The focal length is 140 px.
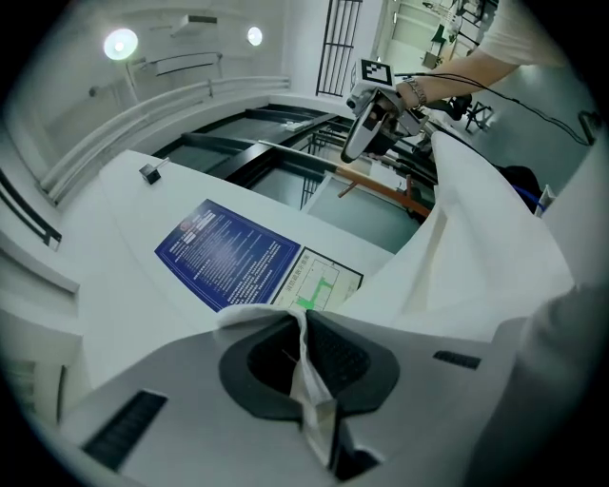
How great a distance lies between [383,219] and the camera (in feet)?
3.671

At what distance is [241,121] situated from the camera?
8.177 feet

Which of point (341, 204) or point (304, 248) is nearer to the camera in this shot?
point (304, 248)

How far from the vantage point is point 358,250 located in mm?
485

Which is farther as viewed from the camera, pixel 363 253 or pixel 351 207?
pixel 351 207

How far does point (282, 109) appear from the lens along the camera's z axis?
3045mm

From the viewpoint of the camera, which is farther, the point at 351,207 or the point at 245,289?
the point at 351,207

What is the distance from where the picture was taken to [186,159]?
157.6 cm

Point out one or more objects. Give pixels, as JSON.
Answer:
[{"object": "cloth", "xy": [477, 227]}]

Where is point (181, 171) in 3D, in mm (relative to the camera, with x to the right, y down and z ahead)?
(-716, -407, 650)

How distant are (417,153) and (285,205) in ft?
10.470

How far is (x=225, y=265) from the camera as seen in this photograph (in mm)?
402

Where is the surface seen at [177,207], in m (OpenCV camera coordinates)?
(-0.548, -0.143, 0.504)

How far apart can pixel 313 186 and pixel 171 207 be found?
1.134 m

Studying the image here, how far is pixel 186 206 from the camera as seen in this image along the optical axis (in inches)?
20.13

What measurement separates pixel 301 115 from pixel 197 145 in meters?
2.036

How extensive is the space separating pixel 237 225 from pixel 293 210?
8.57 inches

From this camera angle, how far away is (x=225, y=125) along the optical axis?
234.1 cm
